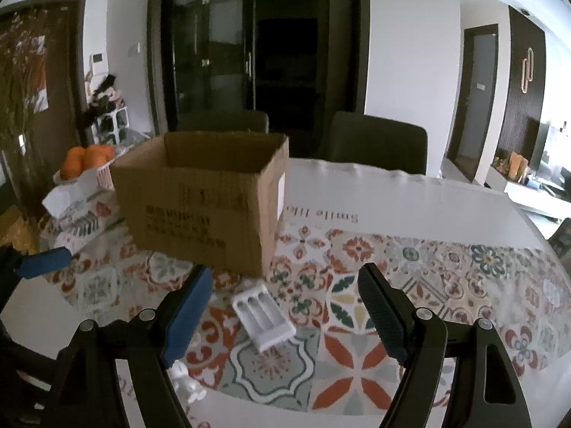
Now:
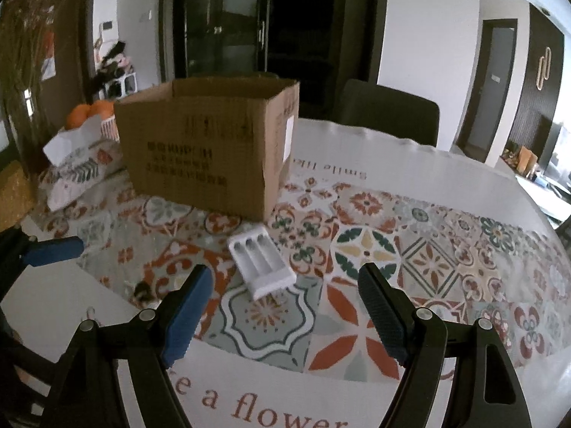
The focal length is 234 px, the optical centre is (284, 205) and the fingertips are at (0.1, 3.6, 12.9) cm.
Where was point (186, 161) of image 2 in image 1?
[185, 226]
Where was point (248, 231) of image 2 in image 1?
[249, 289]
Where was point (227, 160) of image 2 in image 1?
[224, 227]
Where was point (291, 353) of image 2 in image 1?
[296, 396]
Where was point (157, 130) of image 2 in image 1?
[155, 196]
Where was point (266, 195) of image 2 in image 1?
[263, 255]
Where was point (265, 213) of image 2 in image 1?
[263, 269]
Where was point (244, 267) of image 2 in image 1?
[248, 323]
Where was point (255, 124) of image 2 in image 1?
[249, 196]
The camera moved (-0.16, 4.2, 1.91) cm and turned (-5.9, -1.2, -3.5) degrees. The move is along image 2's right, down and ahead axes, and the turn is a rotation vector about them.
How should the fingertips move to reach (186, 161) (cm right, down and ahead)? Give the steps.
In image 1: (185, 226)
Lens distortion: too large to triangulate
Depth by eye ≈ 25.6 cm
Right of the camera ≈ -11.5 cm
Down from the camera ≈ -5.2 cm
Offset = (right, down, depth) - fingertips = (-11.5, -5.2, 25.6) - (0.1, 3.6, 12.9) = (-11.6, -8.8, 12.7) cm
Is that point where the fingertips would close? no
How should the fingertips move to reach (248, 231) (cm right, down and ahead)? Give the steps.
In image 1: (249, 289)
Lens distortion: too large to triangulate
Depth by eye ≈ 25.3 cm
Right of the camera = (x - centre x) × depth / focal length = (248 - 284) × 25.3 / 234 = -3.9 cm
Down from the camera = (y - centre y) × depth / focal length = (231 - 205) × 25.3 / 234 = 2.8 cm
Offset = (right, down, depth) - fingertips = (-3.9, 2.8, 25.3) - (0.1, 3.6, 12.9) = (-4.0, -0.8, 12.4) cm
Is that point where the fingertips would close? no
